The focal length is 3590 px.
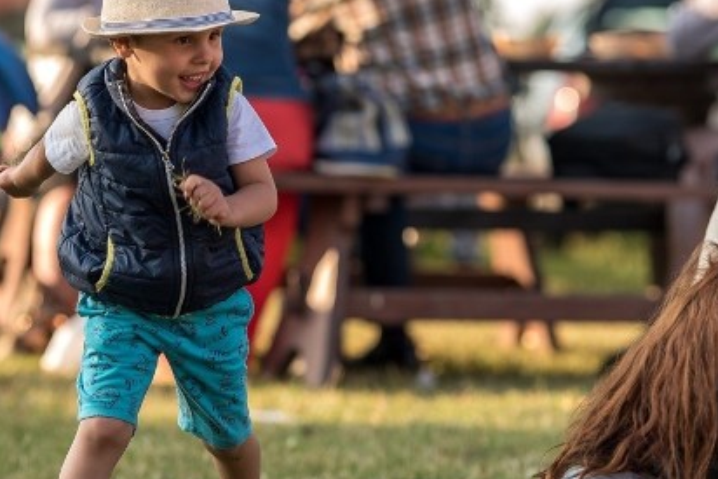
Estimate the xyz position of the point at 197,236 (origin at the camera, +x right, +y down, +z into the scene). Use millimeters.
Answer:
(-347, -8, 7732)

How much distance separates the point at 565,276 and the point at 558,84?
3719mm

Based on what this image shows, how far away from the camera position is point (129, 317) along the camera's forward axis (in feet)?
25.7

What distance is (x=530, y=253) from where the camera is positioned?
16988 millimetres

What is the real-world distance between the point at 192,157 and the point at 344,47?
22.3 feet

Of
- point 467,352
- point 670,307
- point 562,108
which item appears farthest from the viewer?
point 562,108

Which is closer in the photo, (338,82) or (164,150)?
(164,150)

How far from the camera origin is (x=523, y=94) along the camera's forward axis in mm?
16621

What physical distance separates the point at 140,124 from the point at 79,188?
24cm

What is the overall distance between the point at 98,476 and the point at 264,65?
6169 millimetres

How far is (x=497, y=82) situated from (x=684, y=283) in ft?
26.8

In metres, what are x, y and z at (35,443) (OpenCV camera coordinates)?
(-1.06, 0.67, 11.80)

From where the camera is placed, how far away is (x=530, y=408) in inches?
529

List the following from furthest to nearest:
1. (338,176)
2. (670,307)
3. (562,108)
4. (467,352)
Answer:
1. (562,108)
2. (467,352)
3. (338,176)
4. (670,307)

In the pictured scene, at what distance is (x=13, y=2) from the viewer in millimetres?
18173

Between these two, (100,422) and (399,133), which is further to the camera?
(399,133)

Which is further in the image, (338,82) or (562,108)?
(562,108)

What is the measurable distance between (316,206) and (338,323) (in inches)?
21.5

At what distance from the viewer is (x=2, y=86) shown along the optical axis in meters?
15.4

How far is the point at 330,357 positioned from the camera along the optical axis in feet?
47.2

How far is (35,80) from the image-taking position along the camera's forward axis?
15937 millimetres

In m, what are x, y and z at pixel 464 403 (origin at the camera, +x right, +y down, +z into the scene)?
(0.40, 0.62, 13.67)

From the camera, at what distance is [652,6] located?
26146 millimetres
